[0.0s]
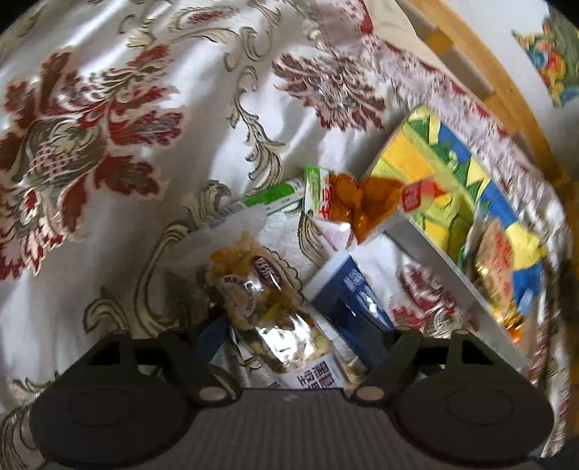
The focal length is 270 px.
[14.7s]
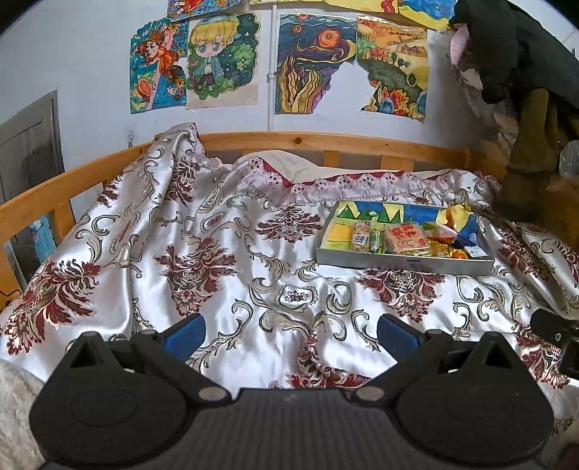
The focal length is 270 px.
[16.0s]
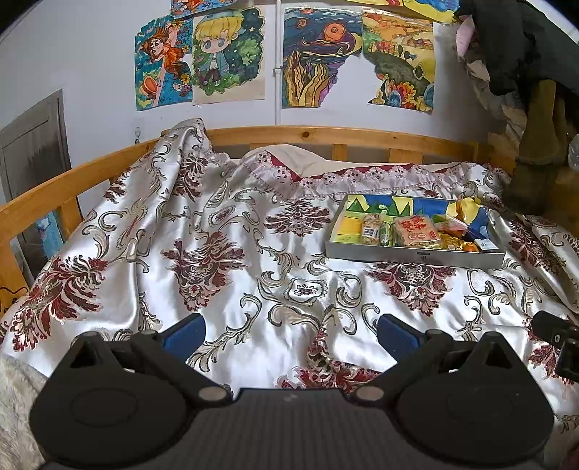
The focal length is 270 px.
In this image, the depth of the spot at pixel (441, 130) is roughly eighty centimetres.
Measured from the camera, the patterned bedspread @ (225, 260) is forty-two centimetres away.
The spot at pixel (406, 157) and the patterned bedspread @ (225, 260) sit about seventy-one centimetres from each other.
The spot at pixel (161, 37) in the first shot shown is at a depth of sixteen centimetres.
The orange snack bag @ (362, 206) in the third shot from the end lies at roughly twenty-one centimetres from the camera.
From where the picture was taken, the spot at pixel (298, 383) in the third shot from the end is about fourteen centimetres away.
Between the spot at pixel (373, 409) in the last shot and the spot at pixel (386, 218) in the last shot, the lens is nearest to the spot at pixel (373, 409) in the last shot.
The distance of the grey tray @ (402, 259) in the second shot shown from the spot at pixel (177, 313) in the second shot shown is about thirty-nine centimetres.
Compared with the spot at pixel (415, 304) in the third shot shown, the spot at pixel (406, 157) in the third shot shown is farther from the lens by forty-two centimetres.
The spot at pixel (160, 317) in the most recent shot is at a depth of thirty centimetres.
